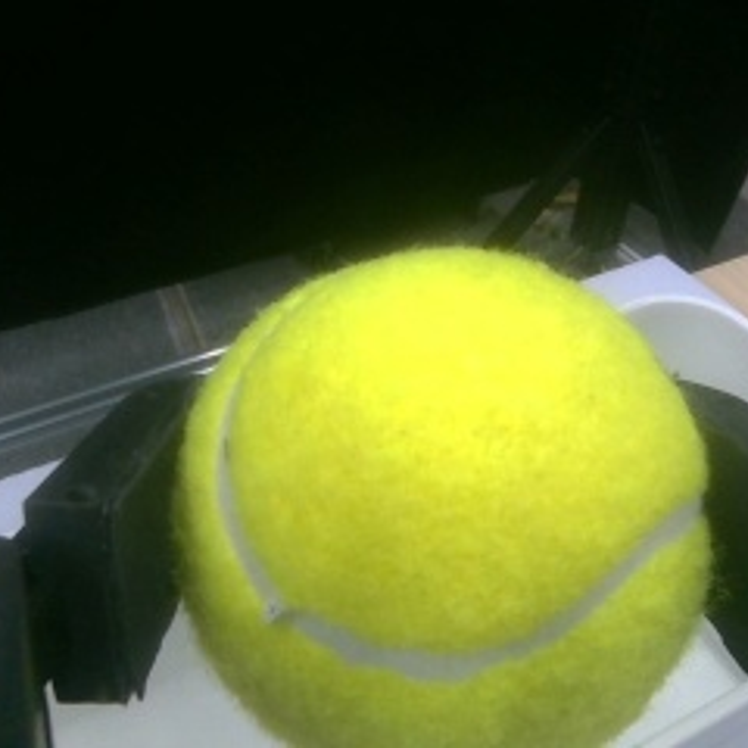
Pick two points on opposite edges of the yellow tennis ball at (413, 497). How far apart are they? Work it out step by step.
Physical size ~ 6.1 cm
Opposite edges: (179, 497), (702, 497)
Apparent size = 702 - 179 = 523 px
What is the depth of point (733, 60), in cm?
106.1
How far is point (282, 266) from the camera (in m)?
1.411
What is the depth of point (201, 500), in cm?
7.7
